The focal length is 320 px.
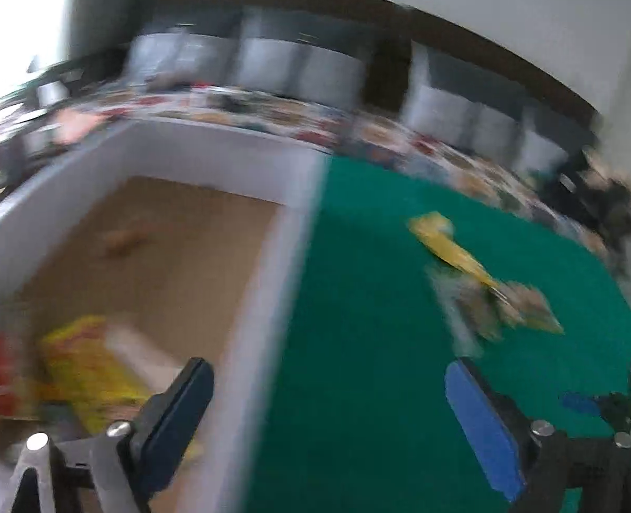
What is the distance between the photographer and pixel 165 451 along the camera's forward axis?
6.8 centimetres

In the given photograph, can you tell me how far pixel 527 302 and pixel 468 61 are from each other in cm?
135.5

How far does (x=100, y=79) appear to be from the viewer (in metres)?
1.187

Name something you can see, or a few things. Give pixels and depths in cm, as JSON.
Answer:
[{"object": "yellow packet", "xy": [88, 369], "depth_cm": 22.0}]

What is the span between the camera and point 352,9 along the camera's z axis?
3.785 ft

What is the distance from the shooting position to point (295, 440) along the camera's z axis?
233 mm

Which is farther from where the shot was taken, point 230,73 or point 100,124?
point 230,73

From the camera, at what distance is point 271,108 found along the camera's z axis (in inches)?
43.43

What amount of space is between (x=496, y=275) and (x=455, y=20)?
1.403 meters

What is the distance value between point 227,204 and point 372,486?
398 mm

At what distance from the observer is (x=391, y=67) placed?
1281mm

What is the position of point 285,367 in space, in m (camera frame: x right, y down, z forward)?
(-0.028, 0.102, 0.285)

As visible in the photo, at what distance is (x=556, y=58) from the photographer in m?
1.127

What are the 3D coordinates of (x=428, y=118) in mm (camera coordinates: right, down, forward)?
(486, -611, 1260)

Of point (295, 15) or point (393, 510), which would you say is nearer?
point (393, 510)

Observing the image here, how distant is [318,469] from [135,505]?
216 millimetres

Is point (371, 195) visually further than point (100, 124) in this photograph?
No

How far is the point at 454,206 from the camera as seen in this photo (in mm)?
629
